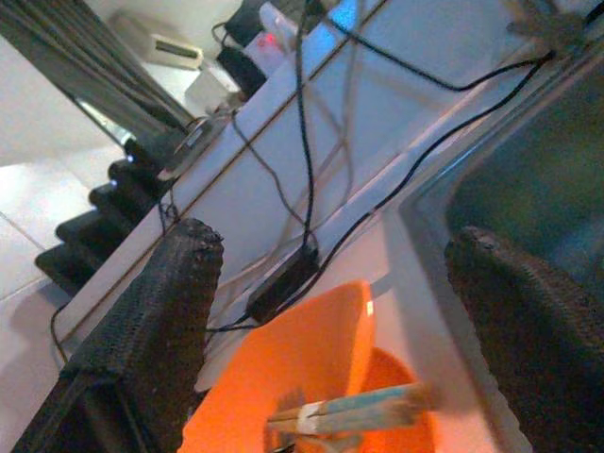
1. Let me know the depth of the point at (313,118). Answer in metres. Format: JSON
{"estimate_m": 0.512}
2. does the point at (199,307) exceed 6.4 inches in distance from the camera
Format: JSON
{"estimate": false}
